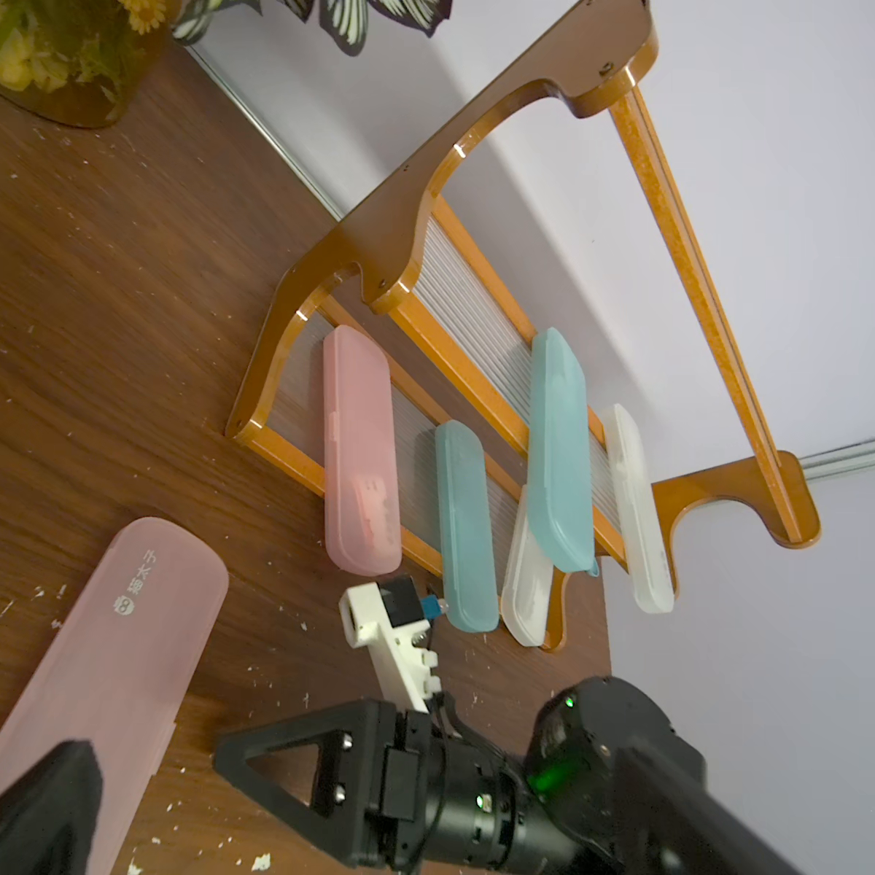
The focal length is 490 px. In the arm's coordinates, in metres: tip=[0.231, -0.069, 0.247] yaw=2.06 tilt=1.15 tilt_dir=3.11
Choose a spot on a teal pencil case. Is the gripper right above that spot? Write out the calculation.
Teal pencil case: pixel (468, 560)
Where the gripper would land: (21, 739)
Gap right in the picture ≈ 0.359 m
Gap up in the picture ≈ 0.149 m
Picture right, in the arm's axes = (cos(yaw), sin(yaw)) = (cos(2.06), sin(2.06)) = (-0.470, 0.883)
Picture up, in the arm's axes = (-sin(yaw), cos(yaw)) = (-0.883, -0.470)
Move = gap right × picture right + gap up × picture up = 0.359 × (-0.470, 0.883) + 0.149 × (-0.883, -0.470) = (-0.300, 0.247) m
Target = tip + move = (0.231, -0.069) + (-0.300, 0.247) = (-0.069, 0.178) m
Length of the move = √((-0.300)² + 0.247²) = 0.389 m
Lined up (within 0.02 m)? 0.389 ≥ 0.02, so no
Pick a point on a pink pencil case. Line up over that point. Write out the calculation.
Pink pencil case: pixel (362, 463)
Where the gripper would land: (21, 739)
Gap right in the picture ≈ 0.198 m
Gap up in the picture ≈ 0.195 m
Picture right, in the arm's axes = (cos(yaw), sin(yaw)) = (cos(2.06), sin(2.06)) = (-0.470, 0.883)
Picture up, in the arm's axes = (-sin(yaw), cos(yaw)) = (-0.883, -0.470)
Move = gap right × picture right + gap up × picture up = 0.198 × (-0.470, 0.883) + 0.195 × (-0.883, -0.470) = (-0.265, 0.083) m
Target = tip + move = (0.231, -0.069) + (-0.265, 0.083) = (-0.034, 0.014) m
Length of the move = √((-0.265)² + 0.083²) = 0.278 m
Lined up to begin with (within 0.02 m)? 0.278 ≥ 0.02, so no
